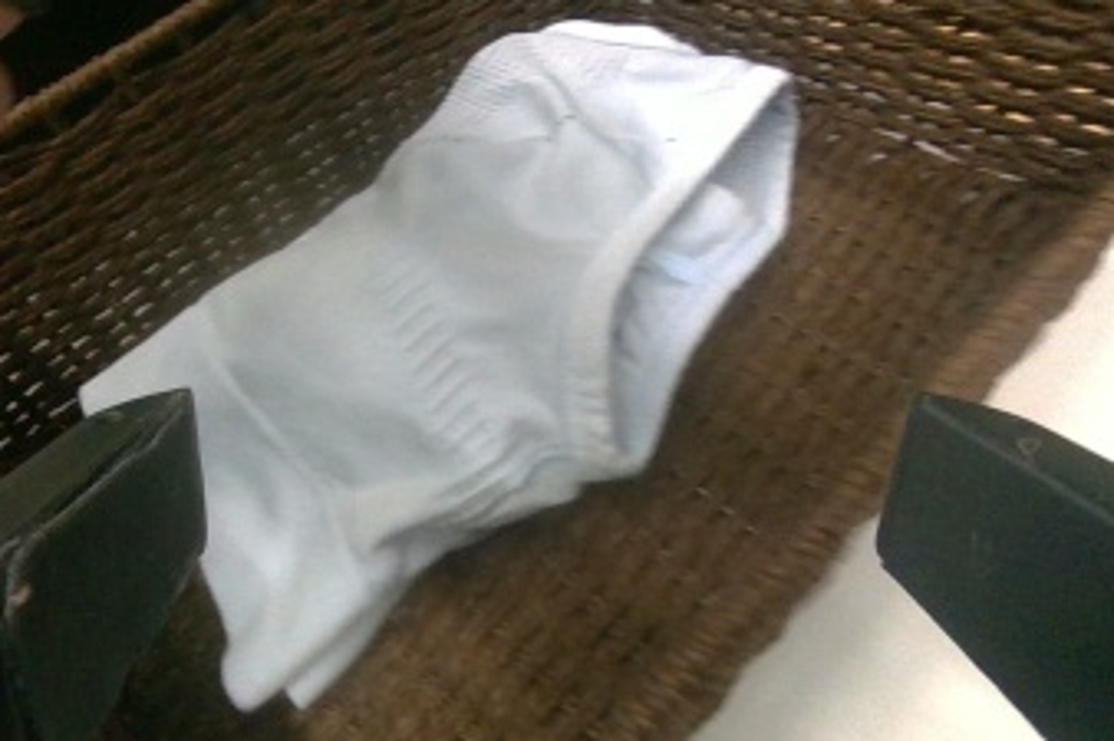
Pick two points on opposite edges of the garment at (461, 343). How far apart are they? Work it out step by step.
True span ≈ 28.0 cm
Edge pixels: (202, 562), (782, 74)
Apparent span = √((782 − 202)² + (562 − 74)²) = 758 px
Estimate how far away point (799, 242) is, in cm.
29.1
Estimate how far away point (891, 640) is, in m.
0.212
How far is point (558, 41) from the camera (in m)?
0.299
